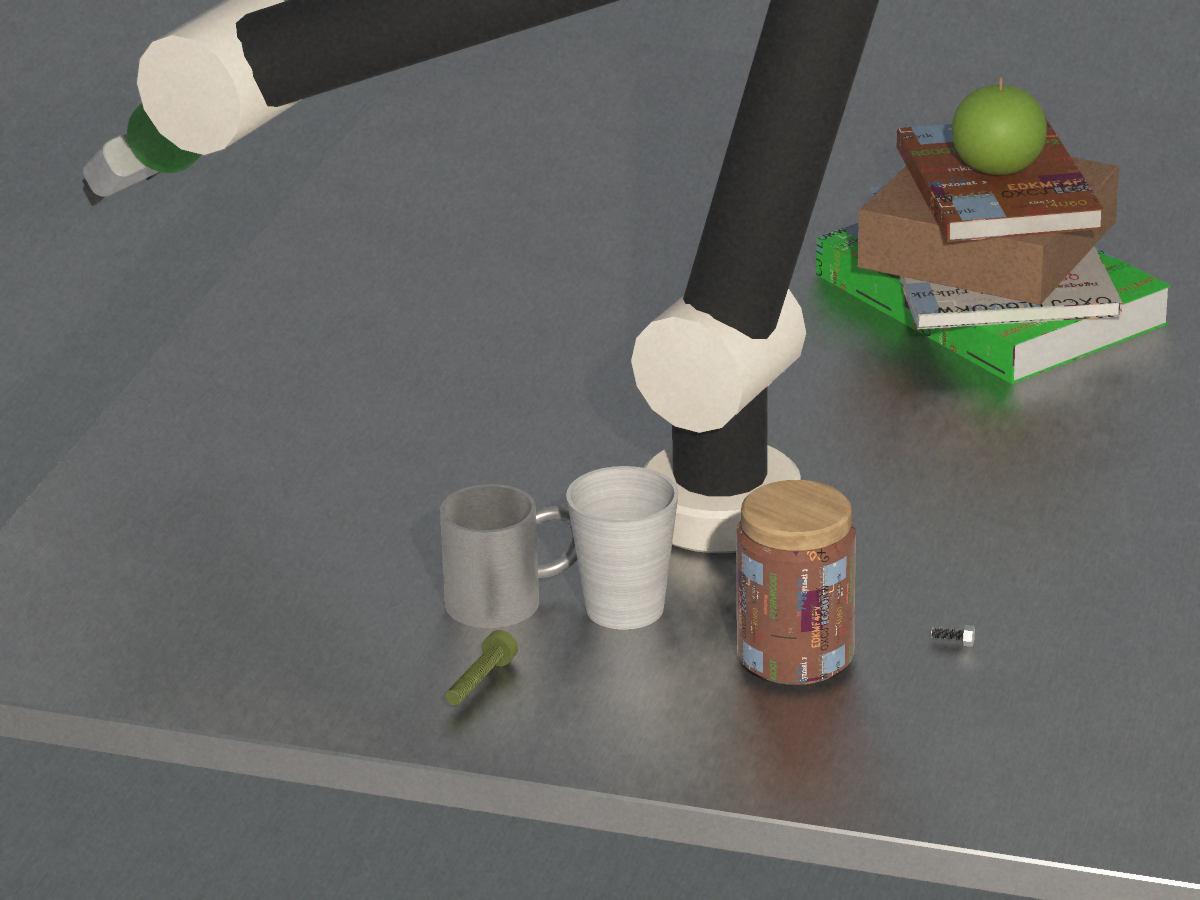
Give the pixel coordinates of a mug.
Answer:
[495,554]

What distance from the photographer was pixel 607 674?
237.4 cm

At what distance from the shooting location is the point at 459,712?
2.338 meters

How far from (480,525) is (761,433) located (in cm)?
21.4

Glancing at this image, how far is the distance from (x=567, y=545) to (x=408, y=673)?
197 millimetres

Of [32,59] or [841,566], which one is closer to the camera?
[841,566]

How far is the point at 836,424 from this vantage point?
2673 millimetres

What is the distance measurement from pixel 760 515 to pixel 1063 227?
531 mm

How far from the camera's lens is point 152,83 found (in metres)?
2.468

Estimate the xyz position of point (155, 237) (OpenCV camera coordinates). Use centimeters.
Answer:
(-64.2, -30.7, 506.7)

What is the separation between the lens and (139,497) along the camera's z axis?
259.9 centimetres

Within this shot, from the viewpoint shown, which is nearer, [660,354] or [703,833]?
[703,833]

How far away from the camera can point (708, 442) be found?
8.170ft

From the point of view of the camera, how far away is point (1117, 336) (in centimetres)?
277.8

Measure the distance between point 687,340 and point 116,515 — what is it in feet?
1.493

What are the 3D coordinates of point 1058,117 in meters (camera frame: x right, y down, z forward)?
(0.413, -0.300, 3.165)

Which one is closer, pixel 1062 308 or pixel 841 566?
pixel 841 566

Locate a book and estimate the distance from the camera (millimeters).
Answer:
(998, 197), 2749 millimeters

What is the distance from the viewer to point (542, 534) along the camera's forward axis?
2.539 m
